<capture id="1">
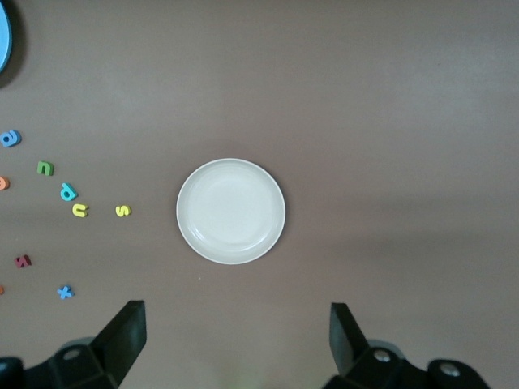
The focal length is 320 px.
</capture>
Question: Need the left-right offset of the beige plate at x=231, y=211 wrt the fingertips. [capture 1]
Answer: 0.042 m left.

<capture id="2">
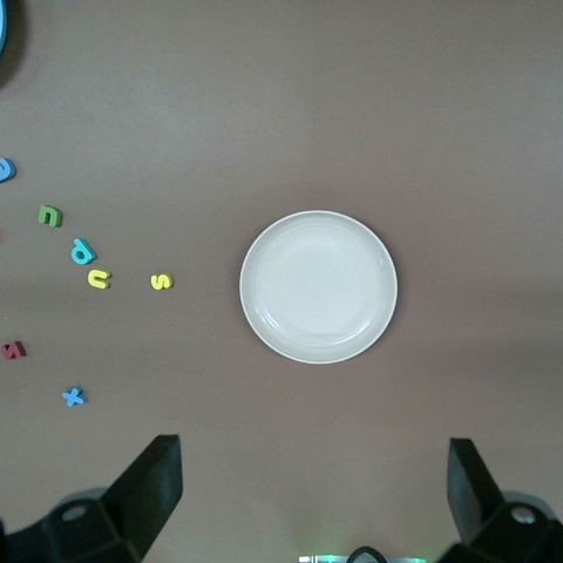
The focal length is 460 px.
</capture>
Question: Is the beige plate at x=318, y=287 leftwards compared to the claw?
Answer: Yep.

